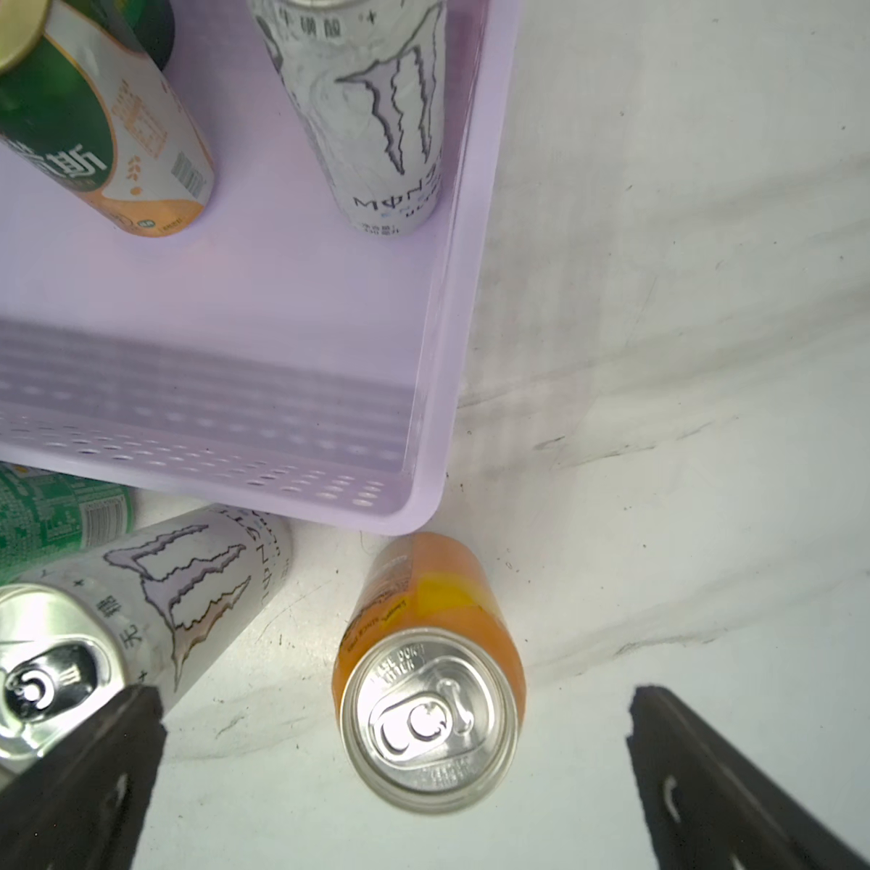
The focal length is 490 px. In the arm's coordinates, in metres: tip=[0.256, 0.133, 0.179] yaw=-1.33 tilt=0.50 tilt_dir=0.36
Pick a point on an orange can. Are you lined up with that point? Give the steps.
Orange can: at (431, 672)
Where the gripper would land: (410, 616)
Gap right in the picture ≈ 0.007 m
Gap up in the picture ≈ -0.015 m
Picture right, in the arm's axes = (cos(yaw), sin(yaw)) = (cos(-1.33), sin(-1.33)) = (0.238, -0.971)
Picture up, in the arm's axes = (-sin(yaw), cos(yaw)) = (0.971, 0.238)
Move = gap right × picture right + gap up × picture up = 0.007 × (0.238, -0.971) + (-0.015) × (0.971, 0.238) = (-0.013, -0.010) m
Goal = tip + move = (0.256, 0.133) + (-0.013, -0.010) = (0.243, 0.123) m
Distance to move = √((-0.013)² + (-0.010)²) = 0.016 m
Lined up (within 0.02 m)? 0.016 < 0.02, so yes
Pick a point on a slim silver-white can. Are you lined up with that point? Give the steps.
Slim silver-white can: at (358, 56)
Where the gripper would land: (410, 616)
Gap right in the picture ≈ -0.014 m
Gap up in the picture ≈ 0.147 m
Picture right, in the arm's axes = (cos(yaw), sin(yaw)) = (cos(-1.33), sin(-1.33)) = (0.238, -0.971)
Picture up, in the arm's axes = (-sin(yaw), cos(yaw)) = (0.971, 0.238)
Move = gap right × picture right + gap up × picture up = -0.014 × (0.238, -0.971) + 0.147 × (0.971, 0.238) = (0.139, 0.049) m
Goal = tip + move = (0.256, 0.133) + (0.139, 0.049) = (0.395, 0.182) m
Distance to move = √(0.139² + 0.049²) = 0.147 m
Lined up (within 0.02 m)? 0.147 ≥ 0.02, so no
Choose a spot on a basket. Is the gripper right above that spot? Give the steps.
Basket: at (237, 360)
Where the gripper would land: (410, 616)
Gap right in the picture ≈ -0.100 m
Gap up in the picture ≈ 0.092 m
Picture right, in the arm's axes = (cos(yaw), sin(yaw)) = (cos(-1.33), sin(-1.33)) = (0.238, -0.971)
Picture up, in the arm's axes = (-sin(yaw), cos(yaw)) = (0.971, 0.238)
Move = gap right × picture right + gap up × picture up = -0.100 × (0.238, -0.971) + 0.092 × (0.971, 0.238) = (0.066, 0.119) m
Goal = tip + move = (0.256, 0.133) + (0.066, 0.119) = (0.322, 0.252) m
Distance to move = √(0.066² + 0.119²) = 0.136 m
Lined up (within 0.02 m)? 0.136 ≥ 0.02, so no
